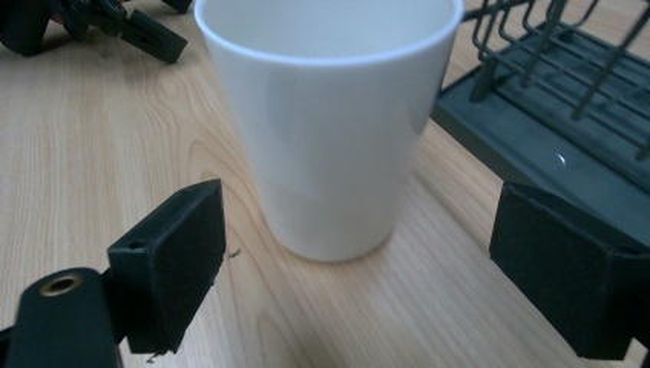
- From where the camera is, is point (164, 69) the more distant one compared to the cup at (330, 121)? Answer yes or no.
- yes
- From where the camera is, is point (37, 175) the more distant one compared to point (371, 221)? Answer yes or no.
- yes
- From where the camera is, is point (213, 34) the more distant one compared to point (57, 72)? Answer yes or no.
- no
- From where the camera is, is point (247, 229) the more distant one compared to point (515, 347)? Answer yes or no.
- yes
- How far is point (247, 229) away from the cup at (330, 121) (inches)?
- 3.8 inches
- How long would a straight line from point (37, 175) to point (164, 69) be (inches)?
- 4.6 inches
